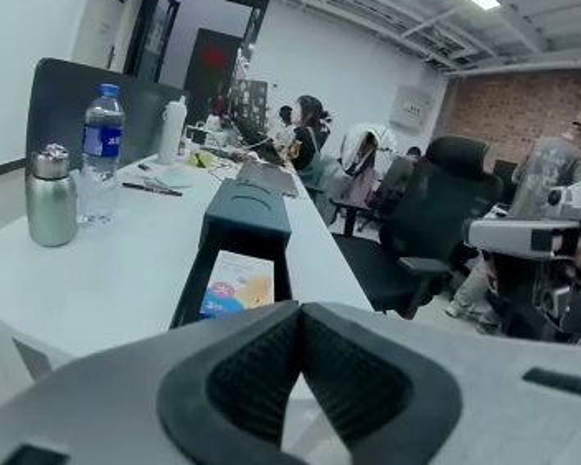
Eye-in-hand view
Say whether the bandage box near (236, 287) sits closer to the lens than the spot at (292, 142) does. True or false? true
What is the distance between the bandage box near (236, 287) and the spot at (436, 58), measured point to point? About 429.5 cm.
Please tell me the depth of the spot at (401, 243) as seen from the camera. It's about 121.3 cm away.
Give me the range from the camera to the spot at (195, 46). It's 299.8 cm away.
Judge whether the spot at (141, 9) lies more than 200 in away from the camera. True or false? false
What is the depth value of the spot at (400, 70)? It's about 317.9 cm away.
